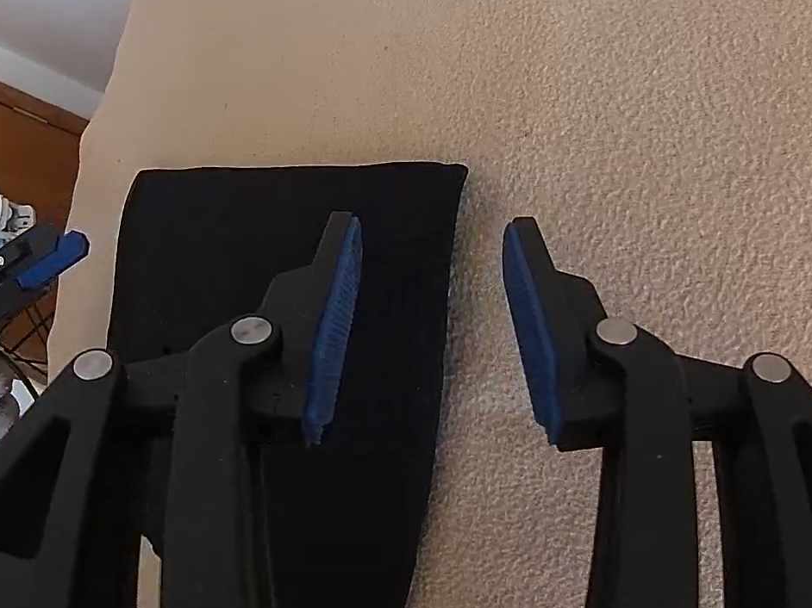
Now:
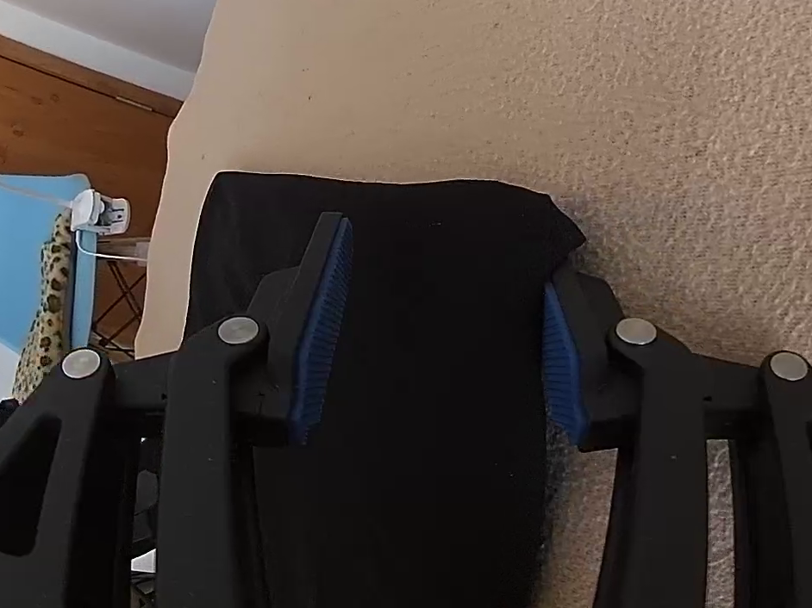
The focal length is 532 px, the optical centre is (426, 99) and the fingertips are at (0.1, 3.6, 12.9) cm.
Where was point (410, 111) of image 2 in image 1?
[316, 115]
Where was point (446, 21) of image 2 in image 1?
[346, 44]
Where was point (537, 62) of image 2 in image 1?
[416, 75]
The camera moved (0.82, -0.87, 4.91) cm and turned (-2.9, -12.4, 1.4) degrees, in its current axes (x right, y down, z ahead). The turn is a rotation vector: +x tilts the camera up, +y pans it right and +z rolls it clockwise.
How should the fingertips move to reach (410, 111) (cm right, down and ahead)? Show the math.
In image 1: (316, 115)
Lens distortion: too large to triangulate
Depth ≈ 17.6 cm
Right of the camera = (x - centre x) × depth / focal length = (410 - 426) × 17.6 / 532 = -0.5 cm
Down from the camera = (y - centre y) × depth / focal length = (111 - 99) × 17.6 / 532 = 0.4 cm
Offset = (right, down, depth) - fingertips = (-0.5, 0.4, 17.6) - (0.1, 3.6, 12.9) = (-0.6, -3.2, 4.7) cm
Between the fingers? no
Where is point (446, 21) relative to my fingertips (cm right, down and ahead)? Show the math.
In image 1: (346, 44)
Lens distortion: too large to triangulate
Depth ≈ 17.6 cm
Right of the camera = (x - centre x) × depth / focal length = (446 - 426) × 17.6 / 532 = 0.7 cm
Down from the camera = (y - centre y) × depth / focal length = (21 - 99) × 17.6 / 532 = -2.6 cm
Offset = (right, down, depth) - fingertips = (0.7, -2.6, 17.6) - (0.1, 3.6, 12.9) = (0.6, -6.2, 4.7) cm
Between the fingers? no
